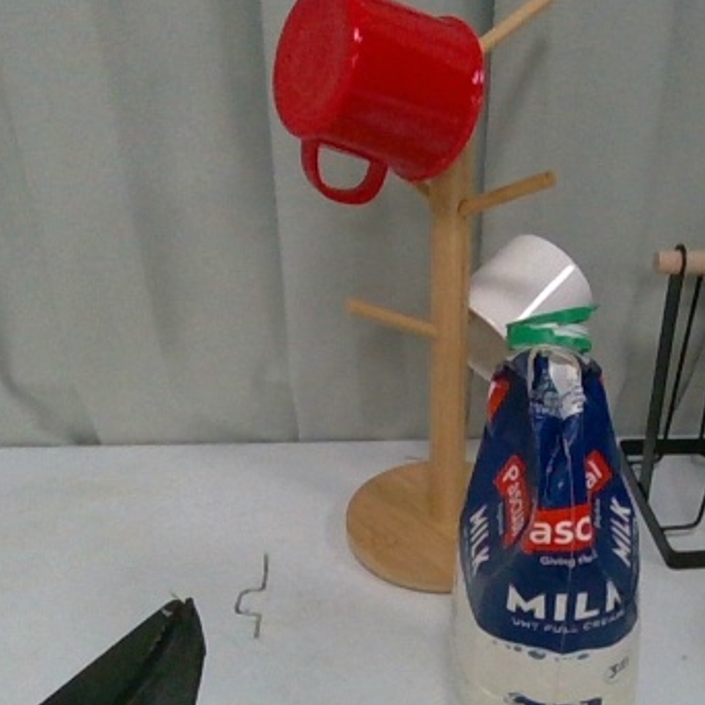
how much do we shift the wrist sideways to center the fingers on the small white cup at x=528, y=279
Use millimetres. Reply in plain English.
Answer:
Lining my fingers up with the small white cup at x=528, y=279 takes a sideways move of 37 millimetres right.
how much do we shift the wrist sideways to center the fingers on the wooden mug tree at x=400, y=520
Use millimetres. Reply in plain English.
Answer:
Lining my fingers up with the wooden mug tree at x=400, y=520 takes a sideways move of 39 millimetres left.
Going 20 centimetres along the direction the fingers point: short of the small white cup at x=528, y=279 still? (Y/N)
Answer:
Y
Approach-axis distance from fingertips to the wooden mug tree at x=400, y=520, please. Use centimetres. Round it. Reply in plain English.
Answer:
The remaining forward travel before the fingers are even with the wooden mug tree at x=400, y=520 is 34 centimetres.
